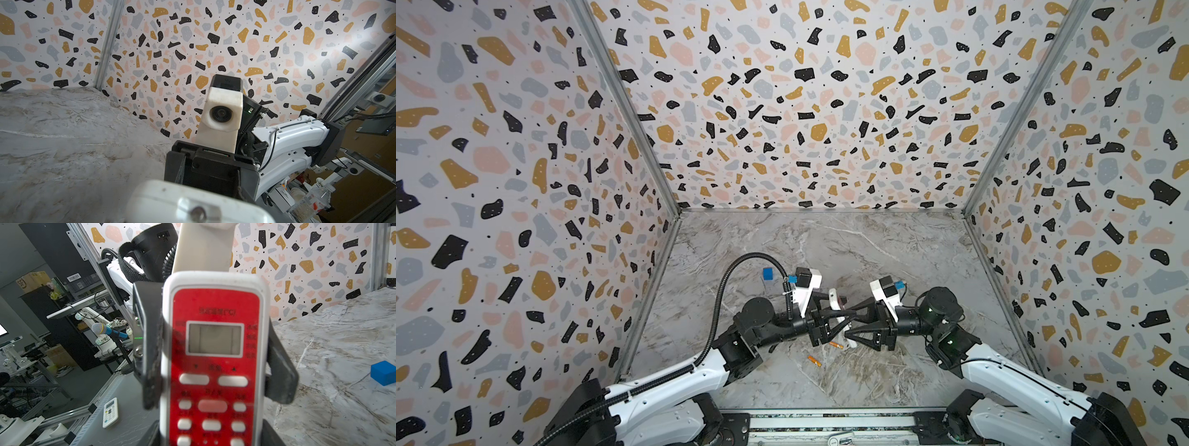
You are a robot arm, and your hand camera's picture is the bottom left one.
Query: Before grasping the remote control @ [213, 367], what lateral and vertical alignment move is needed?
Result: 3 mm right, then 41 mm up
